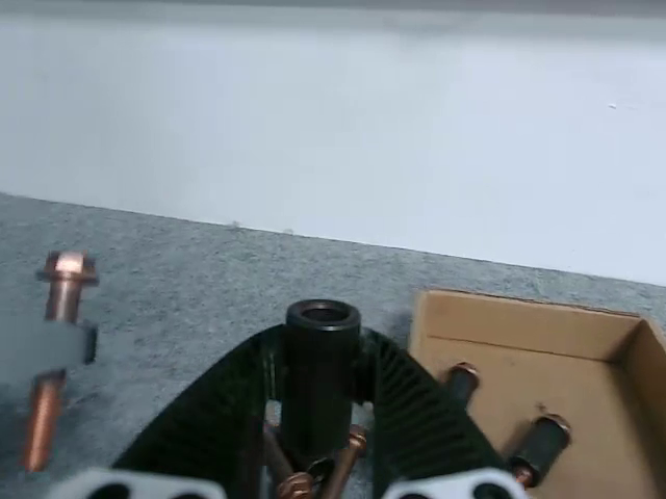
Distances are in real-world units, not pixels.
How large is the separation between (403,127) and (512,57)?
0.336ft

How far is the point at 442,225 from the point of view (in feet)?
1.492

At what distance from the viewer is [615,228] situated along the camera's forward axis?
41.7 cm

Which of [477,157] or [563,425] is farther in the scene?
[477,157]

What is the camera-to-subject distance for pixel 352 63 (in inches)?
15.92

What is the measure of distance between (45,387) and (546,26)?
39.0 cm

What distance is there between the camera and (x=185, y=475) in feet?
0.247

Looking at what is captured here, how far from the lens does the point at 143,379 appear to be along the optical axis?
300 mm

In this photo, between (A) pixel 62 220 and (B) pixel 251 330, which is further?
(A) pixel 62 220

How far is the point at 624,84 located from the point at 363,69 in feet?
0.678

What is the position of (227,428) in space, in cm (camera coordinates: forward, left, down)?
(8.7, 2.2, 3.3)

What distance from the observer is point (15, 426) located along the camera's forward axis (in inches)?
10.38

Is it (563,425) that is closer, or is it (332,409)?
(332,409)

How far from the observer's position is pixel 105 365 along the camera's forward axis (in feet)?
1.020

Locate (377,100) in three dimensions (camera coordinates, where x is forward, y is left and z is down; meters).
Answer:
(0.414, -0.029, -0.132)

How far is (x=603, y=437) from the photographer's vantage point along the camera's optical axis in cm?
26.7

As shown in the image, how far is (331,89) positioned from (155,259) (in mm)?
226

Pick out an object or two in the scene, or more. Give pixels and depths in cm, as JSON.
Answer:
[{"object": "black sleeve", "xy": [321, 364], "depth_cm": 11.3}, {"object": "white wall", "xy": [333, 136], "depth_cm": 43.9}]
